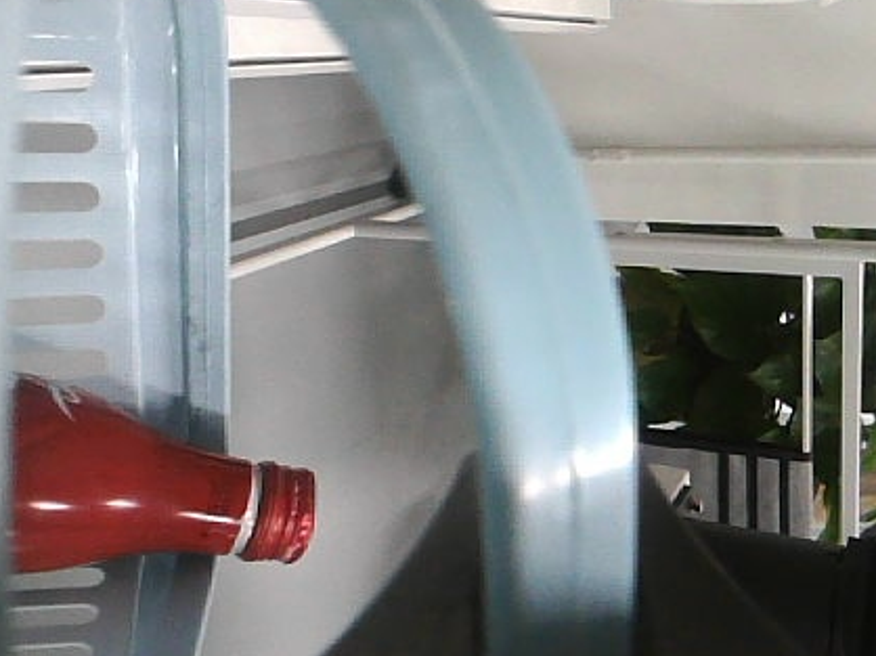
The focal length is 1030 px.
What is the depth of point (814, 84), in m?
1.479
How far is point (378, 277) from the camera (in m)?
1.660
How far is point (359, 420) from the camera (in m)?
1.632
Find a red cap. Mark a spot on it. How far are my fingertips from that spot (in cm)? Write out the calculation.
Where the fingertips would meet: pixel (553, 515), depth: about 12.0 cm
Red cap: pixel (286, 518), depth: about 31.4 cm
Forward = object depth - fingertip depth = 31.4 - 12.0 = 19.4 cm
Right of the fingertips: about -8.1 cm
Down from the fingertips: about 4.9 cm
Total distance = sqrt(forward^2 + right^2 + down^2) = sqrt(19.4^2 + (-8.1)^2 + 4.9^2) = 21.6 cm
